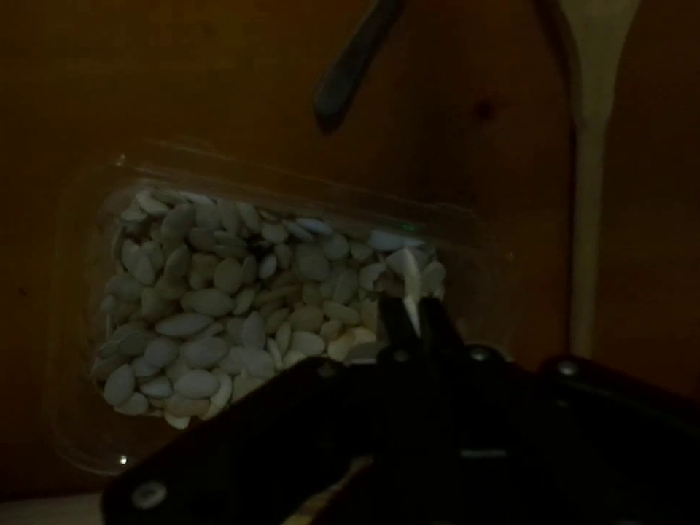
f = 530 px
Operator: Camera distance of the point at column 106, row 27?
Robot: It's 0.219 metres away.
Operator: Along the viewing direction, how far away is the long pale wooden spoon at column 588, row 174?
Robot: It's 0.269 metres away.
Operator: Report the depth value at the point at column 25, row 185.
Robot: Roughly 0.239 metres from the viewpoint.
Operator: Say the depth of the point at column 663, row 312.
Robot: It's about 0.308 metres away.
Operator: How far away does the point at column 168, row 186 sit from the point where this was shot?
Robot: 0.242 metres, roughly.
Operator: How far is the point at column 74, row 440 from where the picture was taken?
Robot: I'd estimate 0.293 metres.
